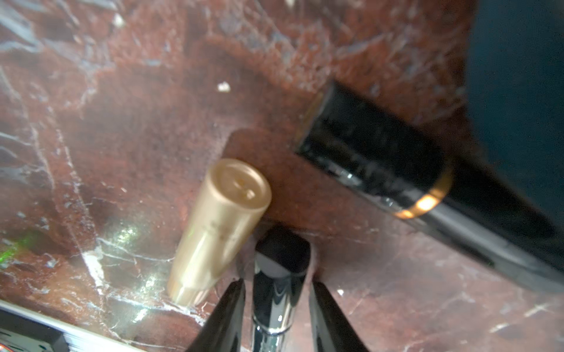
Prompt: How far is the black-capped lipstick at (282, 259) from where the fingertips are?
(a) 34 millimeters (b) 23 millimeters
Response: (a) 34 millimeters

